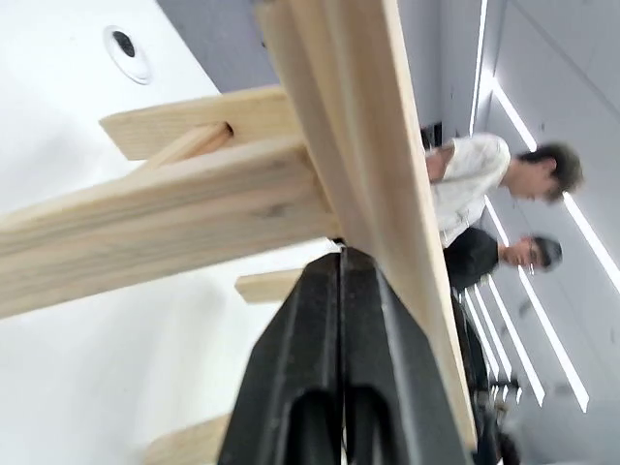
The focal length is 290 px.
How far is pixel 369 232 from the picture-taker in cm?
9.3

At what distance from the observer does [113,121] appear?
231 mm

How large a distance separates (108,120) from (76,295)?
0.179 m

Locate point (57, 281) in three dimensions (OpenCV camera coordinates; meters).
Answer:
(-0.103, 0.013, 0.114)

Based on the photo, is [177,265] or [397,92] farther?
[177,265]

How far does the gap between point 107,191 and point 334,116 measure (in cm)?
7.8

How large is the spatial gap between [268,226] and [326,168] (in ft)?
0.100

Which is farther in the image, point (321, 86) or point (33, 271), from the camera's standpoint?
point (33, 271)

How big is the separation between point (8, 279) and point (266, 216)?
0.107 m

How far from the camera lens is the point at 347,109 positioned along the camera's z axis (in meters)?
0.076

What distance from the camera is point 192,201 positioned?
0.096m

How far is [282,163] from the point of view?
89 millimetres

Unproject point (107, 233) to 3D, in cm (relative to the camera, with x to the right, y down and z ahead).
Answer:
(-7.5, -0.5, 10.2)

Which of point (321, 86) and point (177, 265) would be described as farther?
point (177, 265)

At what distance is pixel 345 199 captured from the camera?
88mm

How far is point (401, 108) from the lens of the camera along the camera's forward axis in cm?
7.6

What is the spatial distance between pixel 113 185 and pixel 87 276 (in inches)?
1.60

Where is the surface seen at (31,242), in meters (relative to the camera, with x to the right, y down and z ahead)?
(-0.103, -0.002, 0.103)

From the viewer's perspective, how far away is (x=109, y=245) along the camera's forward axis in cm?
10.5

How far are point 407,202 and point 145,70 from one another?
427mm

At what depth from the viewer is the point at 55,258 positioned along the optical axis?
10.7cm
